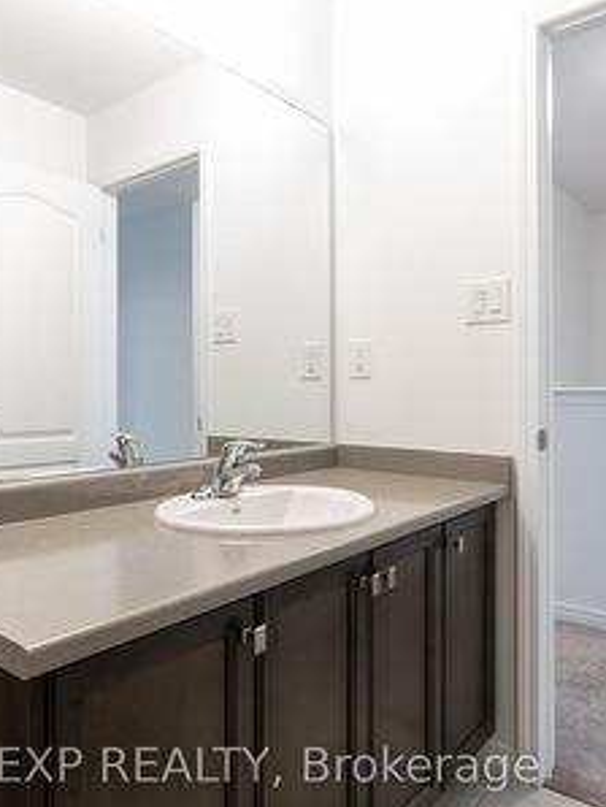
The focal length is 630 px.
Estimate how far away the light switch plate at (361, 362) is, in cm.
204.1
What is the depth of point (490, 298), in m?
1.742
